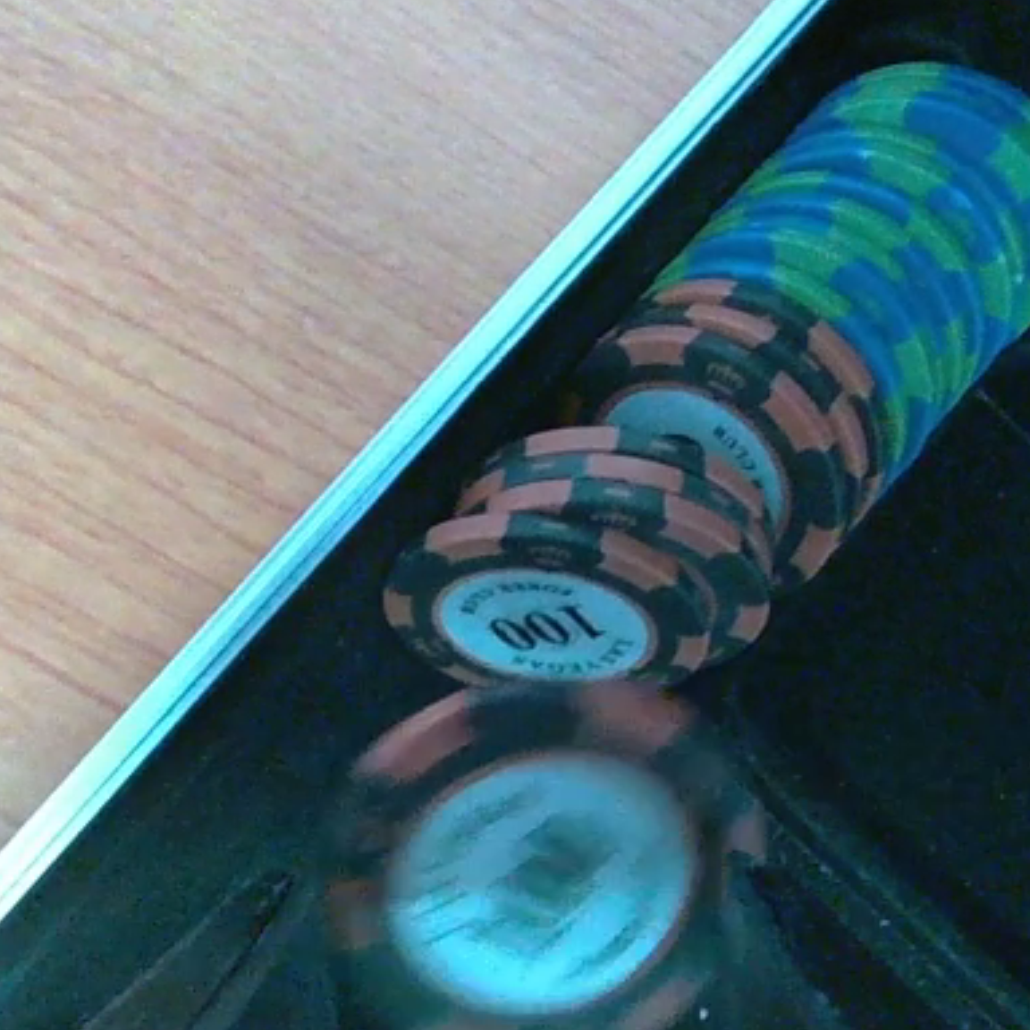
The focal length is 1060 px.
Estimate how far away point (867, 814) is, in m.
0.16
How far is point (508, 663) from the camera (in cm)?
13.8
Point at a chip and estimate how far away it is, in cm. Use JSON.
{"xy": [502, 594], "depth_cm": 12.5}
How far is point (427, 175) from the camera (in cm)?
15.2
